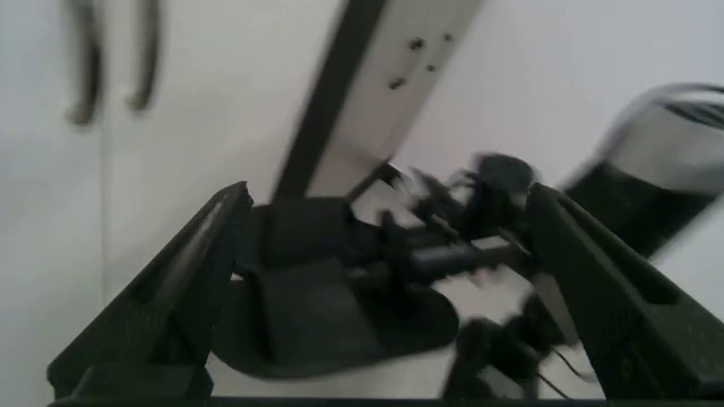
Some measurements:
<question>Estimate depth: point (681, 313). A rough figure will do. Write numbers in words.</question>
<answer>Three inches</answer>
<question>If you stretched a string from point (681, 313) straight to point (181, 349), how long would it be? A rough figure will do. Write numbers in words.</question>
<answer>Four inches</answer>
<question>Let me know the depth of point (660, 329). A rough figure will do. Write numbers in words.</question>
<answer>Three inches</answer>
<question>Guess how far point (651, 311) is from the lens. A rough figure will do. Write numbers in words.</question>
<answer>Three inches</answer>
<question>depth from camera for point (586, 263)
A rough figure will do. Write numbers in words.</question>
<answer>Four inches</answer>
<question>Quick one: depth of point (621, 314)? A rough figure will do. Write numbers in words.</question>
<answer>Three inches</answer>
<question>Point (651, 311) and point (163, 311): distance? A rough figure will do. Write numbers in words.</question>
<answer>Four inches</answer>
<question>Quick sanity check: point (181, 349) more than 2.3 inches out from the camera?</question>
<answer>Yes</answer>
